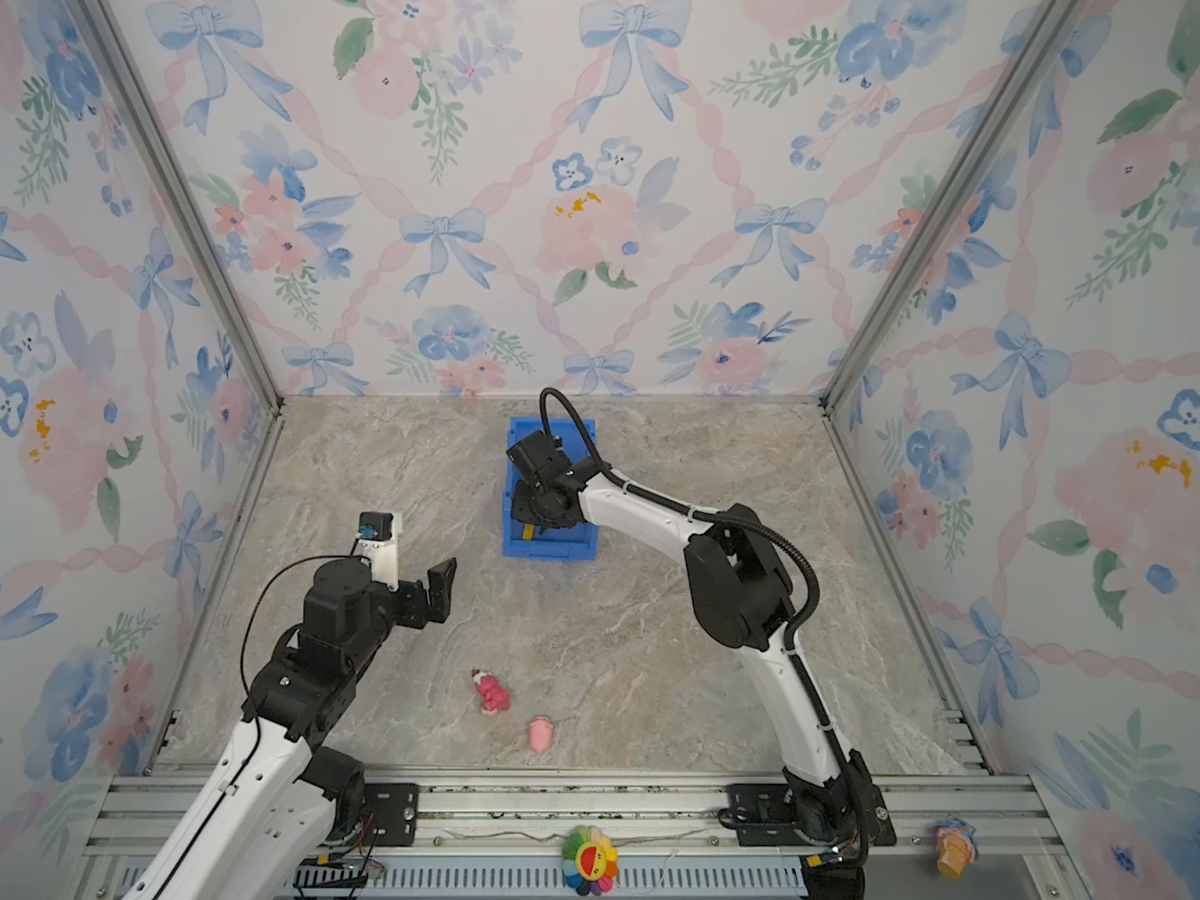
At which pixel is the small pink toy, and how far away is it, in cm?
(541, 732), 80.5 cm
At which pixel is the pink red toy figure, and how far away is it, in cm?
(494, 699), 81.9 cm
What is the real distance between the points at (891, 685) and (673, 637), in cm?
32.0
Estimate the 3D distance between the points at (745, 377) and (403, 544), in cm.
77.5
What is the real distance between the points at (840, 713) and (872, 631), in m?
0.151
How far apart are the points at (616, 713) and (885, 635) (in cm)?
44.7
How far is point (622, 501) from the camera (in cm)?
69.2
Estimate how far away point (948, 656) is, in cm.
93.5
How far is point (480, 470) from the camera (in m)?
1.115
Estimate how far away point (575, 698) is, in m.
0.853
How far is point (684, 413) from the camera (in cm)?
120.7
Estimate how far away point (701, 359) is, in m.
1.190
